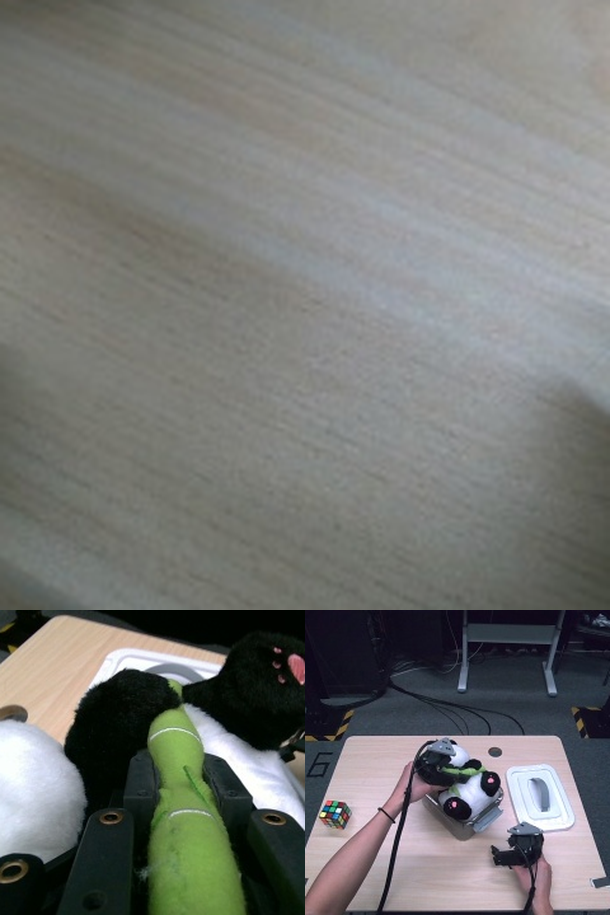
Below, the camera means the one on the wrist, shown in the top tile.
Say the depth of point (x=510, y=570). Use millimeters. Just the number.
96

What is the depth value of point (x=15, y=54)? Use millimeters. Just the number.
118

Camera-to-point (x=39, y=183) range? Use millimeters. Just the number.
109

How far apart, point to point, are point (x=457, y=583) and point (x=39, y=183)? Use millimeters. Just the number.
78

Depth check: which is nearer the camera, point (x=457, y=583) or point (x=271, y=4)?
point (x=457, y=583)

What's the distance from my viewpoint to point (x=134, y=457)? Use millimeters. Just the number.
95

Where along the depth axis is point (x=478, y=538), counting from the camera? Use millimeters. Just the number.
97

